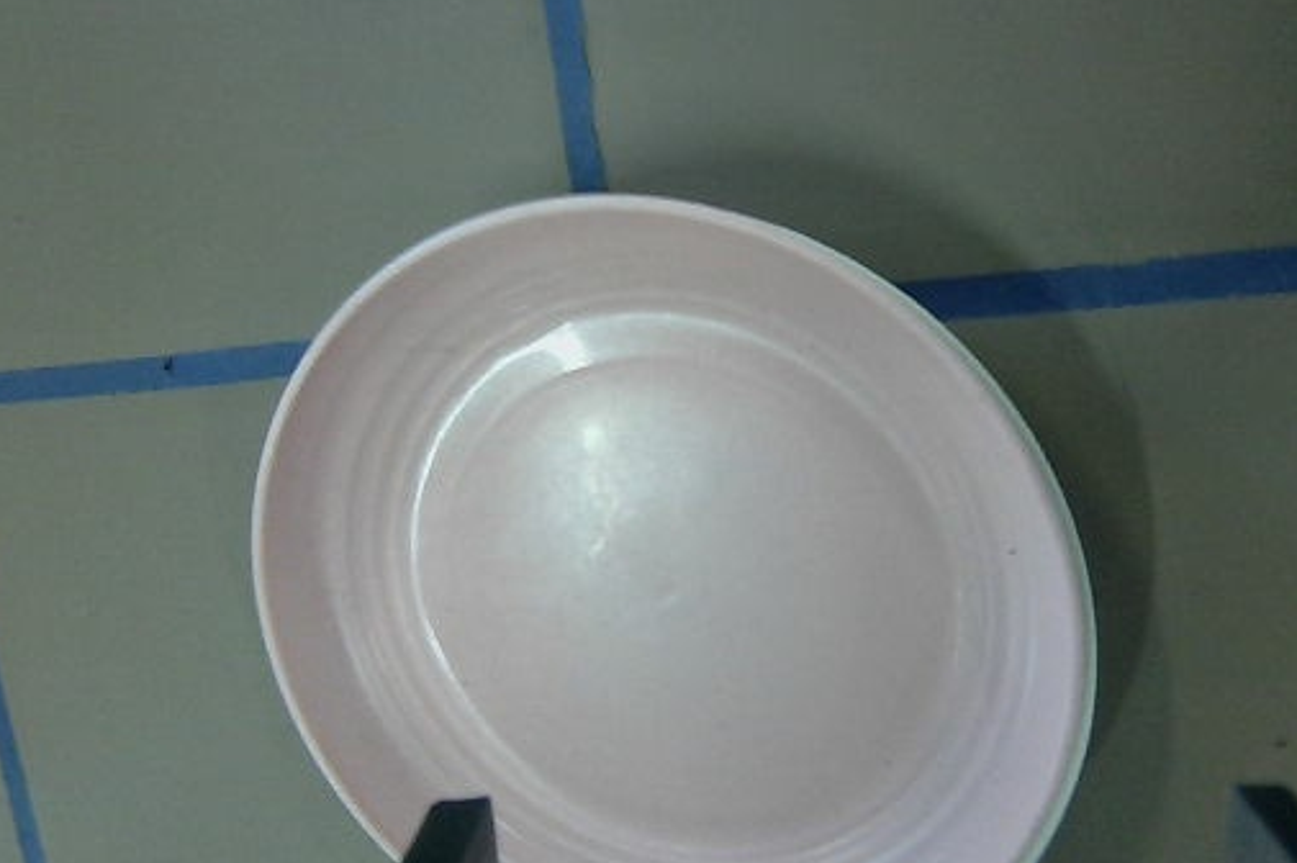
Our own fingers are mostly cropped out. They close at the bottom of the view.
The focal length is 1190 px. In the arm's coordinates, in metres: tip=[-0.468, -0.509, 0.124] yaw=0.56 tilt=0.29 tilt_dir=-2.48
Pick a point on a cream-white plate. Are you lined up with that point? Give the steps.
Cream-white plate: at (663, 545)
Where the gripper would land: (967, 563)
Offset right in the image ≈ -0.077 m
Offset up in the image ≈ -0.001 m
Image right, in the arm's axes = (cos(yaw), sin(yaw)) = (cos(0.56), sin(0.56)) = (0.847, 0.531)
Image up, in the arm's axes = (-sin(yaw), cos(yaw)) = (-0.531, 0.847)
Move = offset right × image right + offset up × image up = -0.077 × (0.847, 0.531) + (-0.001) × (-0.531, 0.847) = (-0.065, -0.042) m
New position = tip + move = (-0.468, -0.509) + (-0.065, -0.042) = (-0.533, -0.551) m
Length of the move = √((-0.065)² + (-0.042)²) = 0.077 m
Lined up (within 0.02 m)? 0.077 ≥ 0.02, so no
